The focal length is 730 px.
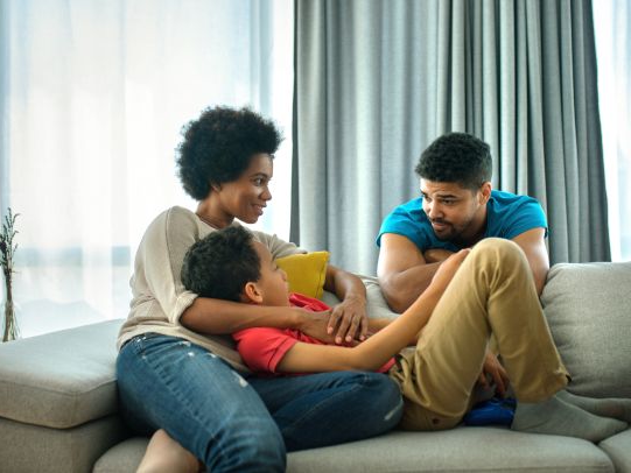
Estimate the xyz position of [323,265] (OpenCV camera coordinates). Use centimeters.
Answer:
(2, 8, 214)

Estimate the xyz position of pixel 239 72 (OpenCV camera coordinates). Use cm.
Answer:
(-35, -75, 335)

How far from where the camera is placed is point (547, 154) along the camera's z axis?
3.23m

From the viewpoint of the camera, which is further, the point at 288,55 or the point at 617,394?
the point at 288,55

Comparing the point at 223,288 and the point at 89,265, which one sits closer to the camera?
the point at 223,288

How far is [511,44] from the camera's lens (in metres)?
3.16

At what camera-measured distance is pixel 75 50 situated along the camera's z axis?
3.30 m

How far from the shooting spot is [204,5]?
10.9 ft

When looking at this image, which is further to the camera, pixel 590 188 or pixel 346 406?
pixel 590 188

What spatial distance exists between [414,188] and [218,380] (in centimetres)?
199

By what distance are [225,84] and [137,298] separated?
171 cm

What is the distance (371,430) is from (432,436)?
5.3 inches

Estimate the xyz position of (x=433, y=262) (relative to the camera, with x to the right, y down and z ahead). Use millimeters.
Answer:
(355, 79, 2208)

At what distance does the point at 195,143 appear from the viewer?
6.75ft

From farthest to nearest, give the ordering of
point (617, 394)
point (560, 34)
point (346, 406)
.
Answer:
point (560, 34)
point (617, 394)
point (346, 406)

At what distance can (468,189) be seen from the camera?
2171mm

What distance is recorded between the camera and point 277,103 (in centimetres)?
337

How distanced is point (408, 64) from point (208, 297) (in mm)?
1980

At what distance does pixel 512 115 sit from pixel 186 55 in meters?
1.48

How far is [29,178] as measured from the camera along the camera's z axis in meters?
3.32

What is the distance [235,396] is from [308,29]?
2189 millimetres

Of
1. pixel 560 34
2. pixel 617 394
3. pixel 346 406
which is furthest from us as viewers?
pixel 560 34

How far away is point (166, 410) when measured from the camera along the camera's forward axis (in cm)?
152
